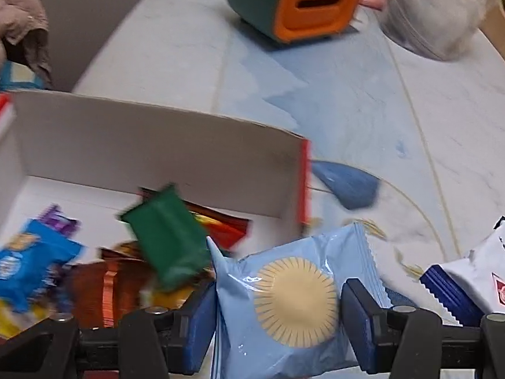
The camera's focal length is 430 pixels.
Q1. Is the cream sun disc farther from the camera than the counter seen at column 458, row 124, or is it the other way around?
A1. the counter

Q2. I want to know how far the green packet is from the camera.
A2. about 29.8 cm

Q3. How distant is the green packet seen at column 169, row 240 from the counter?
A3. about 50.9 cm

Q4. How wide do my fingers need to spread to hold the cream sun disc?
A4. about 2.8 cm

